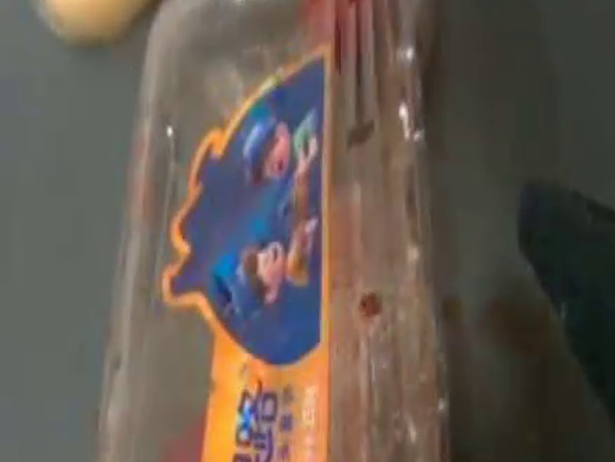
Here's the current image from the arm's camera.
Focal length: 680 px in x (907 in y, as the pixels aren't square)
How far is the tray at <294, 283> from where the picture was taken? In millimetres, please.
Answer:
Approximately 179 millimetres.
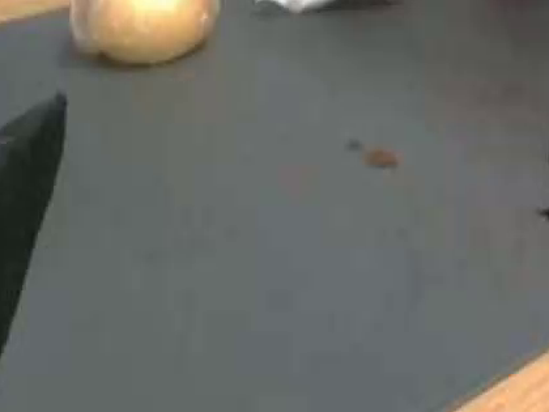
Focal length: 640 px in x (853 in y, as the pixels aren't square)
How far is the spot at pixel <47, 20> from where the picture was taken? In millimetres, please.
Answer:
Approximately 461 millimetres.
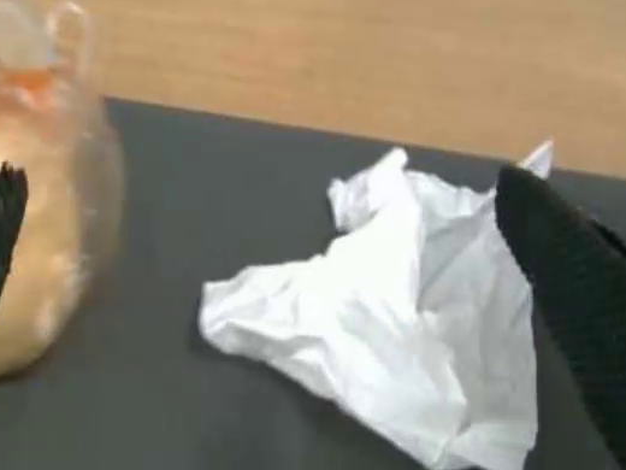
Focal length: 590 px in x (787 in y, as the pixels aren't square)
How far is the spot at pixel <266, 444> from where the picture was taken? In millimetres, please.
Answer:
Approximately 195 millimetres.
